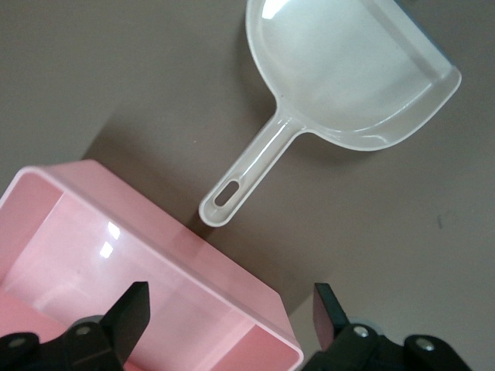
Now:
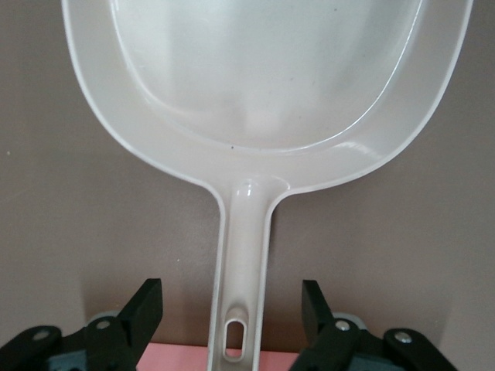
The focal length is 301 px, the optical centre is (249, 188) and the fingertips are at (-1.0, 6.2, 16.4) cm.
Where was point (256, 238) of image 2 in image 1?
[277, 146]
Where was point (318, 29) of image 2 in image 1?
[368, 70]
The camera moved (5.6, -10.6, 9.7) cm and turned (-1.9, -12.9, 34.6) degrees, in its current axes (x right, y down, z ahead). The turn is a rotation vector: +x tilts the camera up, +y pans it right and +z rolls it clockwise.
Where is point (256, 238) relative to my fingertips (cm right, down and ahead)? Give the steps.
Match in image 1: (277, 146)
Lens distortion: small
Without the rotation = (277, 146) rotated by (1.9, 12.9, -34.6) degrees = (310, 105)
Disparity in y = 105 - 238 = -133 px
Pixels from centre = 105 - 188 = -83 px
Depth = (focal length × move down - pixels from centre × move ahead) / disparity = (301 × (-10.6) - (-83) × 9.7) / (-133) = (-3190.6 - (-805.1)) / (-133) = -2385.5 / (-133) = 17.9 cm
Right of the camera = (x - centre x) × depth / focal length = (256 - 249) × 17.9 / 301 = 0.4 cm
Down from the camera = (y - centre y) × depth / focal length = (238 - 188) × 17.9 / 301 = 3.0 cm
Offset = (right, down, depth) - fingertips = (0.4, 3.0, 17.9) - (-1.0, 6.2, 16.4) = (1.4, -3.2, 1.5) cm
Would the fingertips close on that exact spot? no
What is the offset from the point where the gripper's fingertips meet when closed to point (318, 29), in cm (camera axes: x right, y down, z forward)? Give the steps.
Match in image 1: (368, 70)
Lens distortion: small
Without the rotation = (368, 70) rotated by (1.9, 12.9, -34.6) degrees = (347, -26)
Disparity in y = -26 - 29 = -55 px
Pixels from centre = -26 - 188 = -214 px
Depth = (focal length × move down - pixels from centre × move ahead) / disparity = (301 × (-10.6) - (-214) × 9.7) / (-55) = (-3190.6 - (-2075.8)) / (-55) = -1114.8 / (-55) = 20.3 cm
Right of the camera = (x - centre x) × depth / focal length = (318 - 249) × 20.3 / 301 = 4.7 cm
Down from the camera = (y - centre y) × depth / focal length = (29 - 188) × 20.3 / 301 = -10.7 cm
Offset = (right, down, depth) - fingertips = (4.7, -10.7, 20.3) - (-1.0, 6.2, 16.4) = (5.7, -16.9, 3.9) cm
Would the fingertips close on that exact spot? no
